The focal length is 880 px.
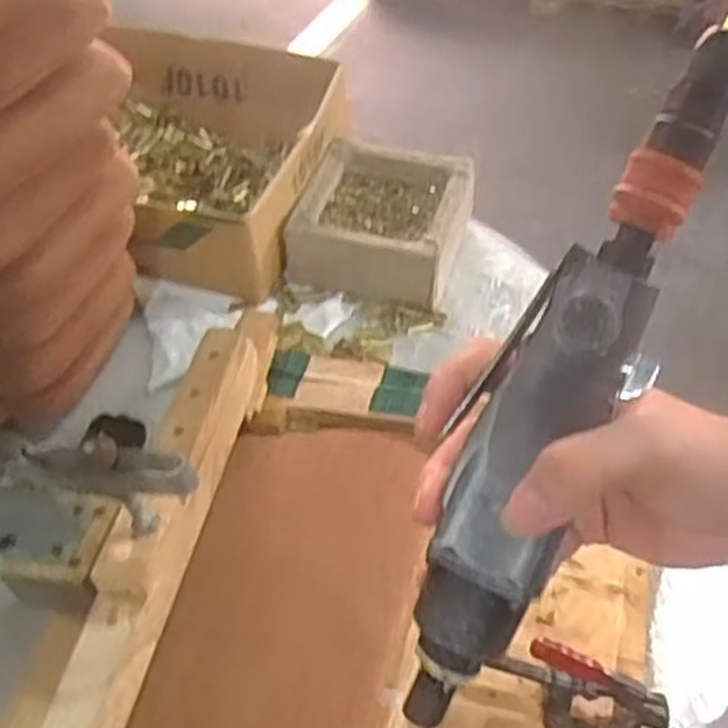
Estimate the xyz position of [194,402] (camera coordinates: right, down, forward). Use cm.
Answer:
(-12.9, 3.0, 67.2)

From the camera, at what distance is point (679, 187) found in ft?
1.035

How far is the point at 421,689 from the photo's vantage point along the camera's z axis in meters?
0.358

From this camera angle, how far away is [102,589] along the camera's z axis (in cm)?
57.7

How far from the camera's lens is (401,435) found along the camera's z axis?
2.383 ft

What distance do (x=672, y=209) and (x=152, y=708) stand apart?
18.44 inches

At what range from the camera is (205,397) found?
0.671m

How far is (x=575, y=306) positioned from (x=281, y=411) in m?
0.481

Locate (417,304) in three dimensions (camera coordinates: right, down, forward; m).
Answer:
(0.057, -0.062, 0.931)

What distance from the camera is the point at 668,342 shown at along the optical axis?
7.339 ft

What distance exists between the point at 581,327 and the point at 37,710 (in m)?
0.471

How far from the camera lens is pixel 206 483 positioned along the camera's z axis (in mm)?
638

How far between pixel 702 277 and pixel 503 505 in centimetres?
196.8

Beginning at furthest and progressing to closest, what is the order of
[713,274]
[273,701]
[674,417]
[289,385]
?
1. [713,274]
2. [289,385]
3. [273,701]
4. [674,417]

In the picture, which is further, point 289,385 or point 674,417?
point 289,385

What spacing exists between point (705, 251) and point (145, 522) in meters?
1.805

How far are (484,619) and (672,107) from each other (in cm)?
20.3

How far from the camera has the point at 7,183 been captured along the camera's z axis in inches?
24.62

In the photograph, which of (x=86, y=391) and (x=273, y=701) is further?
(x=86, y=391)

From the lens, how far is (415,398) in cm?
76.4

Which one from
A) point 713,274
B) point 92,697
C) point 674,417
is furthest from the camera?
point 713,274

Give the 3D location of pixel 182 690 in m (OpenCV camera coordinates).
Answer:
(-0.124, 0.222, 0.594)

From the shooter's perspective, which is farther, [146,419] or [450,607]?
[146,419]
